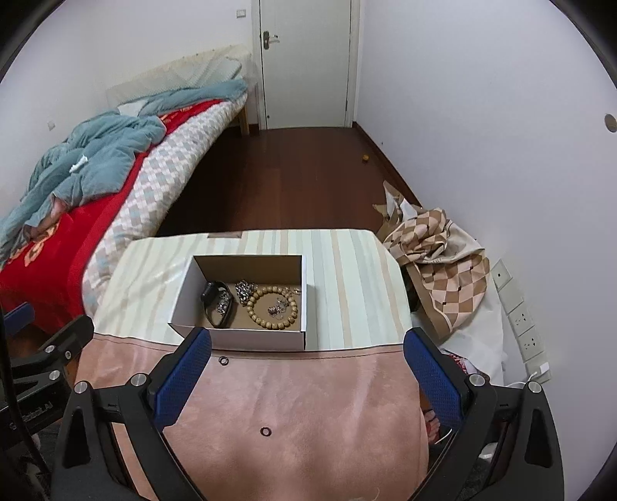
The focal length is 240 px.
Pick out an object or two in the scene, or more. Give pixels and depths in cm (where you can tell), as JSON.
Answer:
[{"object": "table", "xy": [347, 270], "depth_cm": 40.2}, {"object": "white cardboard box", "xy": [239, 337], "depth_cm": 27.6}, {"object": "wooden bead bracelet", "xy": [272, 307]}, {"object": "black band", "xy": [216, 305]}]

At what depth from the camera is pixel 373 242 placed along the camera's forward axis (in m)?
0.44

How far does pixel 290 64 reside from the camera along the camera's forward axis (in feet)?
5.05

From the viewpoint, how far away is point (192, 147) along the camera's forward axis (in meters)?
0.80

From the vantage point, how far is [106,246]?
406 millimetres

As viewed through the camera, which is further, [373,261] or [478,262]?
[478,262]

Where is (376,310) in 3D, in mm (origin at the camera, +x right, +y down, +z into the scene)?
(108, 75, 354)

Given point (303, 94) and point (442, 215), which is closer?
point (442, 215)

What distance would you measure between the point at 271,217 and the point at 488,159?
100.2 centimetres

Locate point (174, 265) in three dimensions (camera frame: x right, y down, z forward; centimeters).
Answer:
(-25.4, 0.6, 40.5)

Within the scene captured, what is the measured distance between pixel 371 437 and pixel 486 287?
0.59 m

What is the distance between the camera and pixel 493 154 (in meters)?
0.56

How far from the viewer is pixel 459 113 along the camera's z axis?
657mm

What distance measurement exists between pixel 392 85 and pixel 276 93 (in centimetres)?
111.6

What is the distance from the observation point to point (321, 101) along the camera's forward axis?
1.86 metres

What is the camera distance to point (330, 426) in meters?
0.25

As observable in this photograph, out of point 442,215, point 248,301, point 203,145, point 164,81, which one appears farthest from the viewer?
point 164,81

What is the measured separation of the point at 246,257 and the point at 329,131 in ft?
6.83
